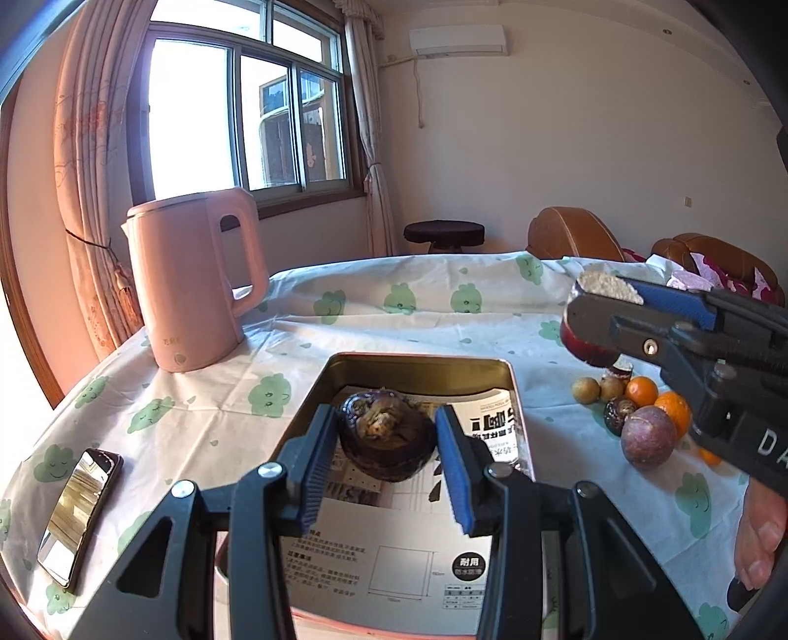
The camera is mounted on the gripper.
By true physical size, the smaller of the dark fruit at <387, 436> and the pink kettle is the dark fruit.
With respect to the dark fruit at <387, 436>, the pink kettle is positioned to the left in the frame.
the on-screen vertical direction for getting the dark fruit at <387, 436> to the pink kettle is up
